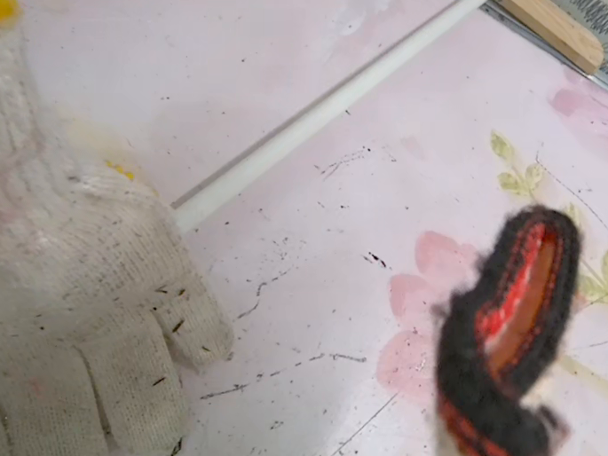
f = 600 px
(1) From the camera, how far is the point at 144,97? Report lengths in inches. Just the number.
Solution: 15.5
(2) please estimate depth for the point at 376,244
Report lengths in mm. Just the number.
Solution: 362
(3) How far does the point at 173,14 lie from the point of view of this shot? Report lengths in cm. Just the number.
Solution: 42.9
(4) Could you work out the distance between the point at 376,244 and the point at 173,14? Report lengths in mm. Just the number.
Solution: 198
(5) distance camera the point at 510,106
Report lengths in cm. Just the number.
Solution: 43.1
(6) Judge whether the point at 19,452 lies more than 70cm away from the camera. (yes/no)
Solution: No
